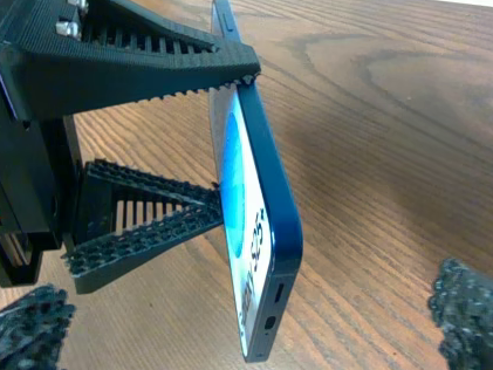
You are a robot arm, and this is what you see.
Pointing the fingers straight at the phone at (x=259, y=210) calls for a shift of 1 centimetre right and 2 centimetres up.
